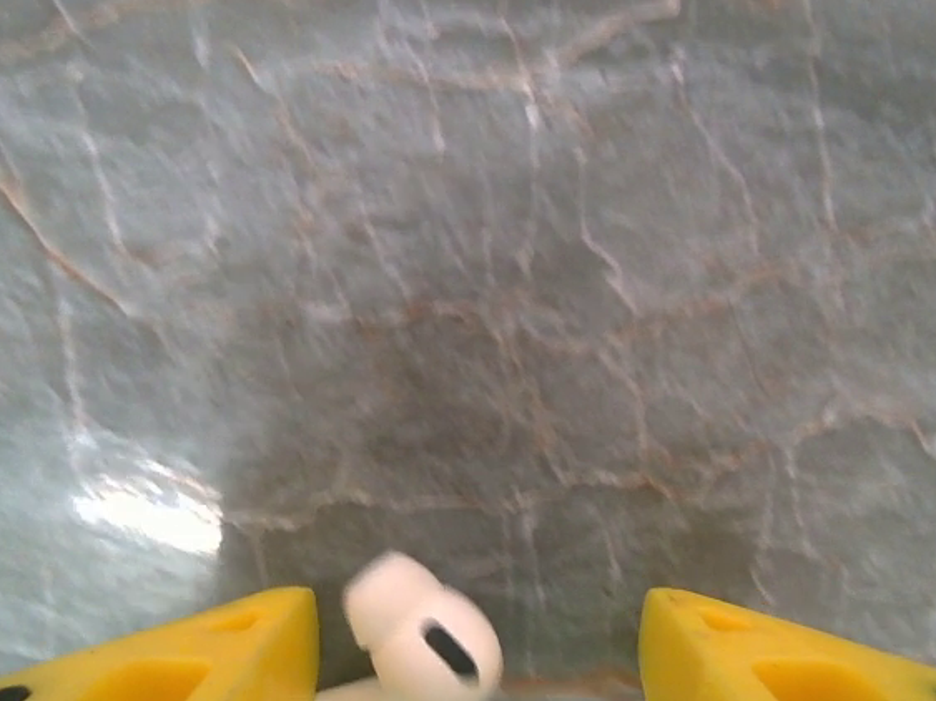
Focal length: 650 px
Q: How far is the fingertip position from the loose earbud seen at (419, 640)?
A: 13 millimeters in a straight line.
